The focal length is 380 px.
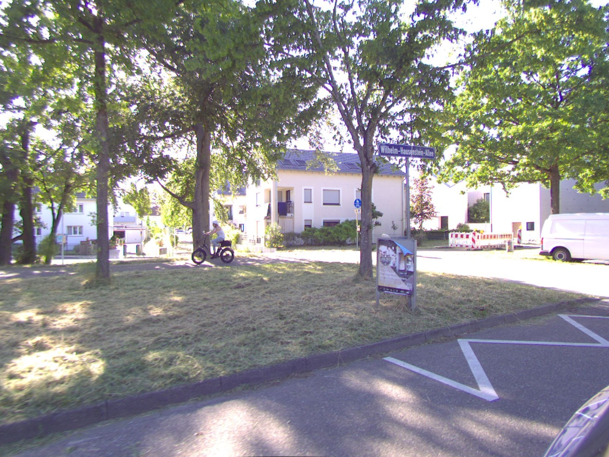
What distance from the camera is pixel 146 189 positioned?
22.9m

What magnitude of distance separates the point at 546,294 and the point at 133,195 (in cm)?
2447

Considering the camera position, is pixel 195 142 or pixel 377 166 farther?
pixel 195 142

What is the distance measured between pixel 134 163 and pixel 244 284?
1559 cm

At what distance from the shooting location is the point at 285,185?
35.9m

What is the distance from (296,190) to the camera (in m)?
35.5

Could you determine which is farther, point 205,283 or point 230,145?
point 230,145

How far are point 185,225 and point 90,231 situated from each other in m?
28.2

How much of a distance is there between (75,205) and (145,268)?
3980cm

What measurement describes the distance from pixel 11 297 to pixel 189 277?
3.61 metres

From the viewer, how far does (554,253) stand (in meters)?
17.3

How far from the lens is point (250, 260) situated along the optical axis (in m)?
15.7

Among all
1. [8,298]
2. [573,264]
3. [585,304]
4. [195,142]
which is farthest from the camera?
[195,142]

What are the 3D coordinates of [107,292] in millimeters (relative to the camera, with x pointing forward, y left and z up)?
(7237, 3872, -1215)

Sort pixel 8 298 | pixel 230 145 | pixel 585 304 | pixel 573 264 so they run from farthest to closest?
1. pixel 230 145
2. pixel 573 264
3. pixel 585 304
4. pixel 8 298

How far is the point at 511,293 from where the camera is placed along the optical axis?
25.5 feet

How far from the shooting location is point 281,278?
371 inches

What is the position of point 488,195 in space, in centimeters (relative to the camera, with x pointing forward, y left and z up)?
(6045, -2854, 497)

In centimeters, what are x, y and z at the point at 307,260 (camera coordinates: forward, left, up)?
(1530, -11, -124)

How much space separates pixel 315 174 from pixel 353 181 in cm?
430

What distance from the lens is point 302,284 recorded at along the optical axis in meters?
8.22

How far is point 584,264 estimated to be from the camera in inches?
579

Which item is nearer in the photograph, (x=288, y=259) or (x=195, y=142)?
(x=288, y=259)
